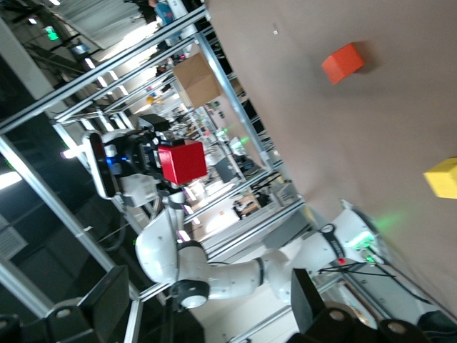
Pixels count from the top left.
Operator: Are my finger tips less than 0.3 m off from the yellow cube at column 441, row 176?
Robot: no
